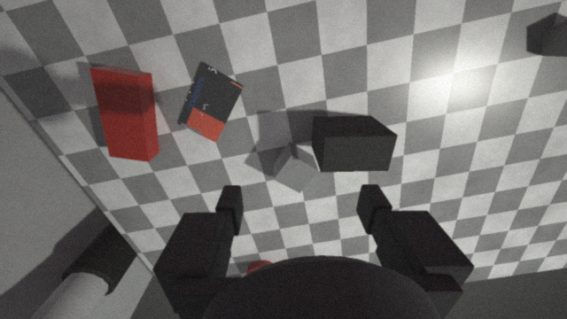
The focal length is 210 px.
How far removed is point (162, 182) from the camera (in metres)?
0.315

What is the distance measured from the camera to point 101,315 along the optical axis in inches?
19.29

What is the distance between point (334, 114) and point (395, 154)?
0.114 m

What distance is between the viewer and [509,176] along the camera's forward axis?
0.332 metres

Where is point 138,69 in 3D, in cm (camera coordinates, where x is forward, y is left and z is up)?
(24.1, 16.6, 10.3)

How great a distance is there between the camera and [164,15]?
0.218 m

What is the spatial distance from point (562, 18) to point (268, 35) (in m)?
0.323

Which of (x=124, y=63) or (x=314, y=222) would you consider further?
(x=314, y=222)

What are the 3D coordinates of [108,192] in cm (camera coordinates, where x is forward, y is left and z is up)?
(32.1, 26.6, -5.1)

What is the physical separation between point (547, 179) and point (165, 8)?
0.588 meters

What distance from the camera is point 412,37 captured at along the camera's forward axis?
9.27 inches

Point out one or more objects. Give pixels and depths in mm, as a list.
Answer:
- block (294, 167): 263 mm
- card (209, 102): 261 mm
- box (352, 143): 218 mm

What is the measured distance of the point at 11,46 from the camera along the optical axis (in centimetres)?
22.6

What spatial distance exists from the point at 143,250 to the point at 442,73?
1.764 ft

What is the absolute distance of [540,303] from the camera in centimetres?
170.8

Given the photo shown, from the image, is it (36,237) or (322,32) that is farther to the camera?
(36,237)

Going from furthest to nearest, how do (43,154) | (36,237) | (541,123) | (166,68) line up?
(43,154), (36,237), (541,123), (166,68)

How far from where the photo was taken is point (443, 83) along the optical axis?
0.260 m
